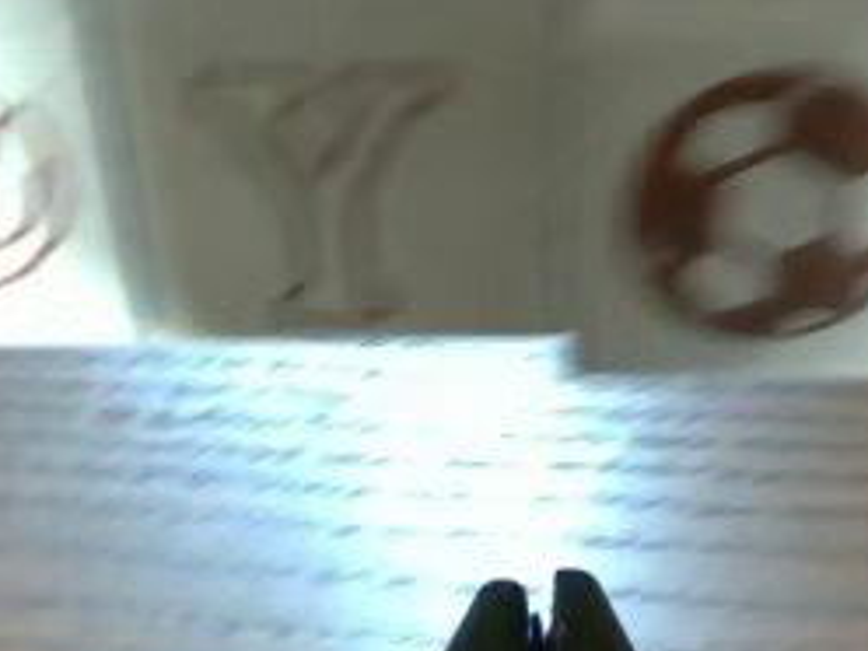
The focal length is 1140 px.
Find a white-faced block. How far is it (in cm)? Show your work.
Location: (330, 1)
Endpoints: (131, 97), (544, 97)
Span in pixels = 544 - 131 = 413 px
Physical span ≈ 2.7 cm
Depth = focal length × physical span / span in pixels = 1140 × 2.7 / 413 = 7.5 cm
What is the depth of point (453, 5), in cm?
7.1
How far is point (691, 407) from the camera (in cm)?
12.2
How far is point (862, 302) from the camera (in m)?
0.08
